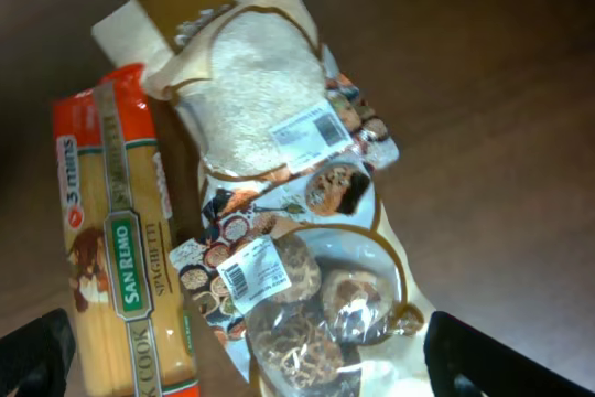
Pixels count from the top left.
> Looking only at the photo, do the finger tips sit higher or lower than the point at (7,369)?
higher
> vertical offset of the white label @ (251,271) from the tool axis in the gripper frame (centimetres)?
down: 8.0 cm
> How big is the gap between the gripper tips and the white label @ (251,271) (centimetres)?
15.7 cm
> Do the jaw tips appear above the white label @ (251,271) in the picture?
no
